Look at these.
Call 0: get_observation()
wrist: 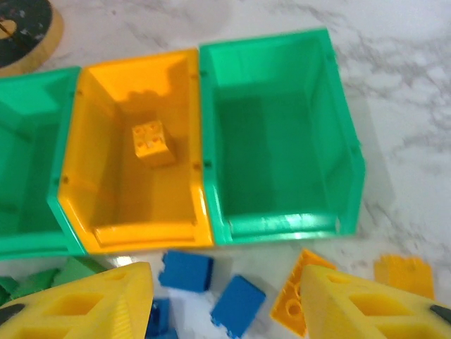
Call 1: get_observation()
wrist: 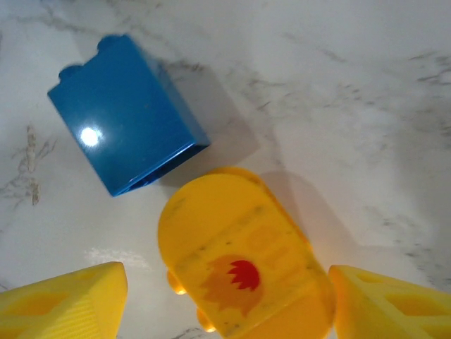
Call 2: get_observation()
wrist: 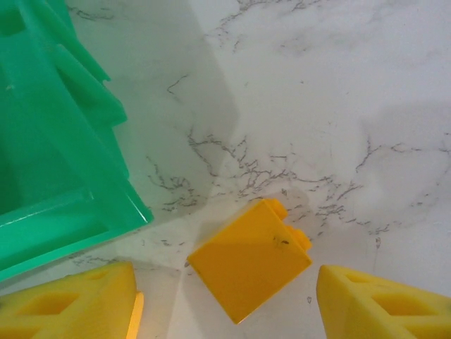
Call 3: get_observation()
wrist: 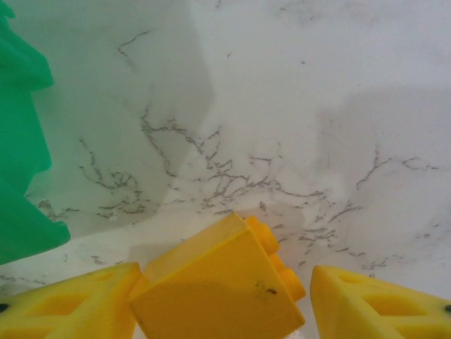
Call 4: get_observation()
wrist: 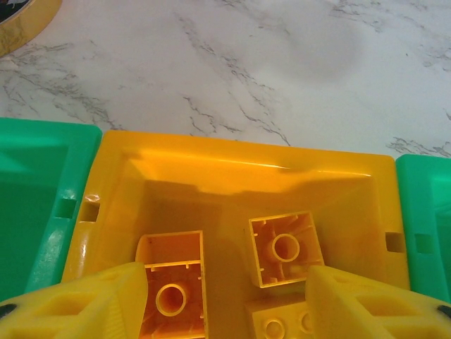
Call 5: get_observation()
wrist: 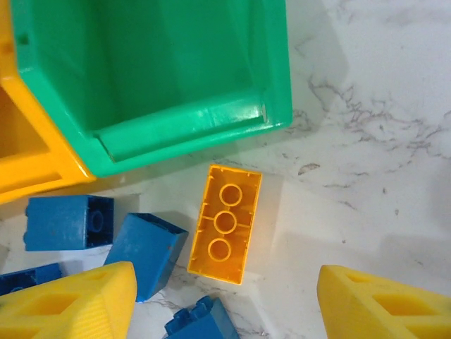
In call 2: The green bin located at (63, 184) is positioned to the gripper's left.
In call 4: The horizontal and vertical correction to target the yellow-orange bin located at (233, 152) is 0.2 centimetres to the right and 3.3 centimetres up.
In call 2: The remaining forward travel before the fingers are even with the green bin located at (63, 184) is 5.3 centimetres.
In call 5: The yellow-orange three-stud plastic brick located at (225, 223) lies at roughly 16.1 centimetres from the camera.
